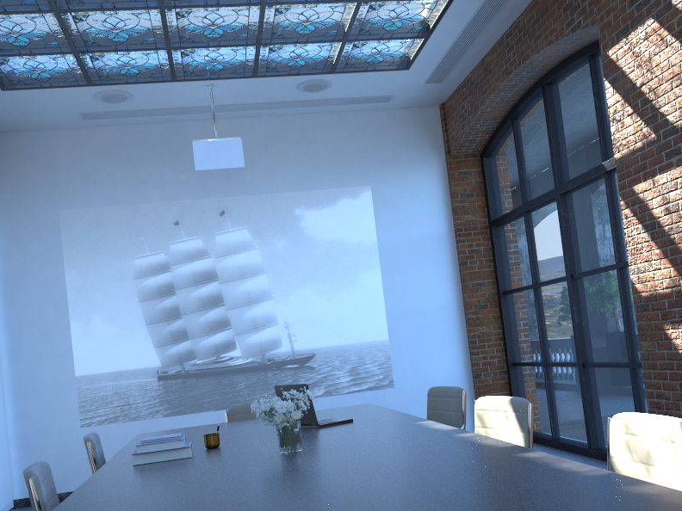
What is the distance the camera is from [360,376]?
862 cm

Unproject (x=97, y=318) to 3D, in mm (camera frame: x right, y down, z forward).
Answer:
(-2629, 687, 8268)

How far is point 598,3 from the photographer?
215 inches

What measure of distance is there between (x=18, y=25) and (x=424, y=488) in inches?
205

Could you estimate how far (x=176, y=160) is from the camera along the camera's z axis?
8636mm

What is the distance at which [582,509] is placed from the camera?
1.86 m

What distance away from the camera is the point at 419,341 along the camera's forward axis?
8.79 m

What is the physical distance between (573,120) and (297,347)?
149 inches

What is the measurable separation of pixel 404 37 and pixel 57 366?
4908mm

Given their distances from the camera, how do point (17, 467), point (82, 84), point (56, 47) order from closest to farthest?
point (56, 47) → point (82, 84) → point (17, 467)

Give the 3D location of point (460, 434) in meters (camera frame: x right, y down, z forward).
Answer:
(0.56, 0.85, 3.54)

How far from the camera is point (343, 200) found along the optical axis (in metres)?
8.87

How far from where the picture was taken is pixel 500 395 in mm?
8745

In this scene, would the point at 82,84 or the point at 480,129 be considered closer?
the point at 82,84

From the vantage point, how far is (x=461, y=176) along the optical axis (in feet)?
29.6

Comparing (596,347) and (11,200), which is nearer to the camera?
(596,347)

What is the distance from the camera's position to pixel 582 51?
653 cm

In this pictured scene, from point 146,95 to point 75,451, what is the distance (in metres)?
3.79

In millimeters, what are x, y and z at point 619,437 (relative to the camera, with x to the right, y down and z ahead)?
(1033, 674, 2771)

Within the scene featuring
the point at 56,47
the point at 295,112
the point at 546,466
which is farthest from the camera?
the point at 295,112

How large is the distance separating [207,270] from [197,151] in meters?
1.61

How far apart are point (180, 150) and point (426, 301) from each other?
10.8ft

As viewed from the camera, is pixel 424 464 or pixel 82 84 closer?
pixel 424 464
